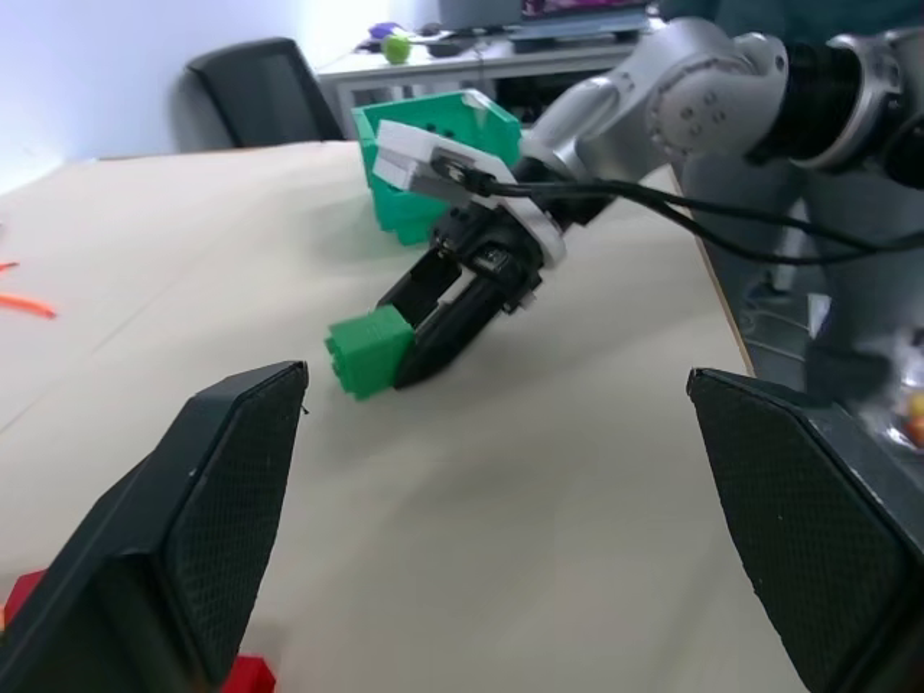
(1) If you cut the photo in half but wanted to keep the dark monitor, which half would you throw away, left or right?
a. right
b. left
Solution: a
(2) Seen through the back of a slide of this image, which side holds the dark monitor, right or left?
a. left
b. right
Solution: b
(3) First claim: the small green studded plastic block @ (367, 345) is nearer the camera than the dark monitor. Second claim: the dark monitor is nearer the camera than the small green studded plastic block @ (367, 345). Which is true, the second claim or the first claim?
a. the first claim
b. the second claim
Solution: b
